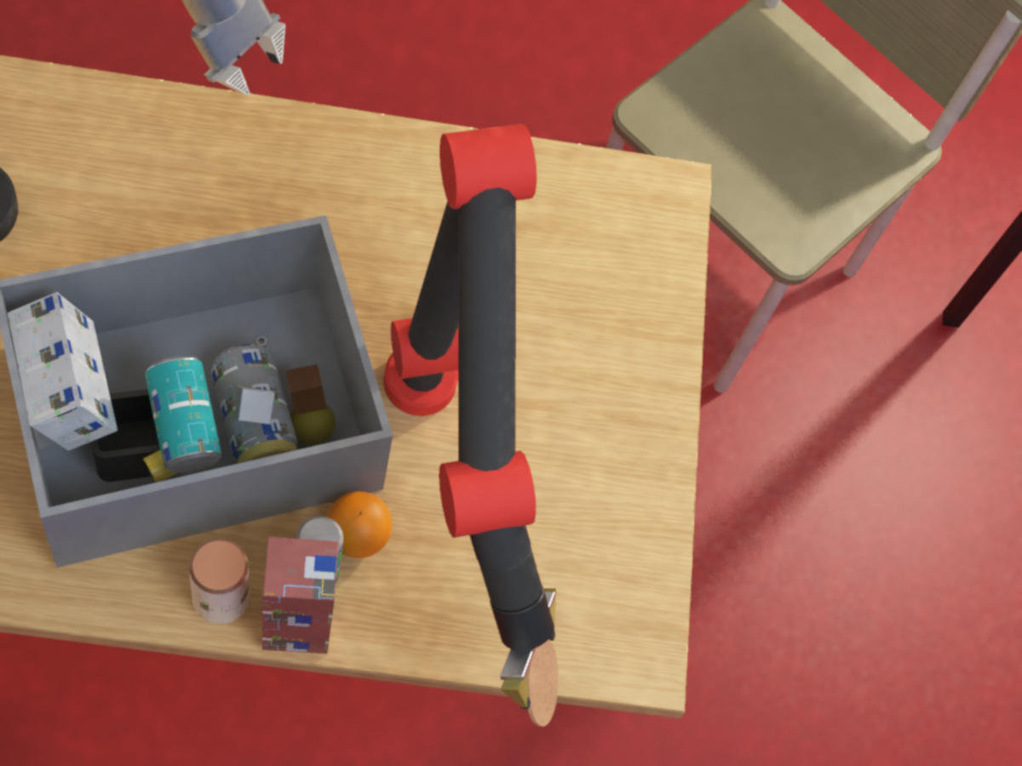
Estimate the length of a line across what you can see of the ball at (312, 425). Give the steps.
Actual span: about 5.0 cm
Opposite edges: (294, 429), (334, 421)
Span in the image = sqrt((334 - 294)^2 + (429 - 421)^2) = 41 px
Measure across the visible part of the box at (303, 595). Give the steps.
Actual span: about 7.6 cm
Opposite edges: (263, 593), (334, 598)
Span in the image = sqrt((334 - 263)^2 + (598 - 593)^2) = 71 px
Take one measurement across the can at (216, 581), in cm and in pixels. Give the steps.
Actual span: about 6.3 cm
Opposite edges: (191, 581), (248, 581)
Span in the image = 248 - 191 = 57 px
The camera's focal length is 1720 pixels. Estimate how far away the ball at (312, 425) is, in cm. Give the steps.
Distance = focal length * actual span / span in the image = 1720 * 5.0 / 41 = 209.8 cm
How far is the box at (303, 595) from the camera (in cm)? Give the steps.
Distance = focal length * actual span / span in the image = 1720 * 7.6 / 71 = 184.1 cm
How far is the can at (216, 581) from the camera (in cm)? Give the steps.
Distance = focal length * actual span / span in the image = 1720 * 6.3 / 57 = 190.1 cm
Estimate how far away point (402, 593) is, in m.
2.081
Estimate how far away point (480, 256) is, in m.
1.598
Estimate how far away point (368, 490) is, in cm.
212.1
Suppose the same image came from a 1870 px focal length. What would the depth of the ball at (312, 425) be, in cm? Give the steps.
Distance = focal length * actual span / span in the image = 1870 * 5.0 / 41 = 228.0 cm
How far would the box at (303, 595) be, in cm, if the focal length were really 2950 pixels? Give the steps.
Distance = focal length * actual span / span in the image = 2950 * 7.6 / 71 = 315.8 cm
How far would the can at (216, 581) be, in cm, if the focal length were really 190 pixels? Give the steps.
Distance = focal length * actual span / span in the image = 190 * 6.3 / 57 = 21.0 cm
